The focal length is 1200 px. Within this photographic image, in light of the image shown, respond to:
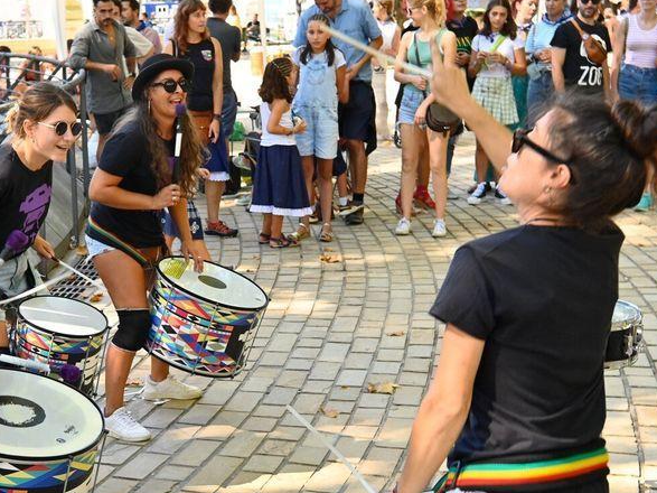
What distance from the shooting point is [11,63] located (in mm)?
25336

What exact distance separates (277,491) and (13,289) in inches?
59.5

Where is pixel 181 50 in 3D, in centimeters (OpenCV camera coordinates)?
(-131, -175, 1076)

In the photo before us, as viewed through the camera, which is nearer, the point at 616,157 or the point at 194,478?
the point at 616,157

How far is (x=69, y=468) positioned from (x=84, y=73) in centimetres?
721

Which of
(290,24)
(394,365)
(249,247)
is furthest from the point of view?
(290,24)

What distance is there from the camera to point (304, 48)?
10.3 m

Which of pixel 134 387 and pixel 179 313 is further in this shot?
pixel 134 387

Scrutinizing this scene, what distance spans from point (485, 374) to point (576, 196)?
431mm

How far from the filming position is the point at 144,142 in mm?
5900

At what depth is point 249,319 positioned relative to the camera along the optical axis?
5570 millimetres

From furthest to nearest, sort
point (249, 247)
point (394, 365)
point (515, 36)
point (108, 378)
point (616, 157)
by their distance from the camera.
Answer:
1. point (515, 36)
2. point (249, 247)
3. point (394, 365)
4. point (108, 378)
5. point (616, 157)

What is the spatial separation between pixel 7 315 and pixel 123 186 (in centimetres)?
86

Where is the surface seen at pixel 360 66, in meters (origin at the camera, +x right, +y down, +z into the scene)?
(0.28, -1.59, 10.80)

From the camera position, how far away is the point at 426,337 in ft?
25.2

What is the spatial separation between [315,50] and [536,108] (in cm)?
747

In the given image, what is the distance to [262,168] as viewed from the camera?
10.2 metres

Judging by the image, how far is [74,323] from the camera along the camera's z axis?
17.8 feet

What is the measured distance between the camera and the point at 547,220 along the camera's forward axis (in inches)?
106

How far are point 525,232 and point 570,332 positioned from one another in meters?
0.24

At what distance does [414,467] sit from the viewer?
265 centimetres

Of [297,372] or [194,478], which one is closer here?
[194,478]

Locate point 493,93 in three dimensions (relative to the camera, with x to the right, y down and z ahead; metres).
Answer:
(1.53, -1.43, 11.62)
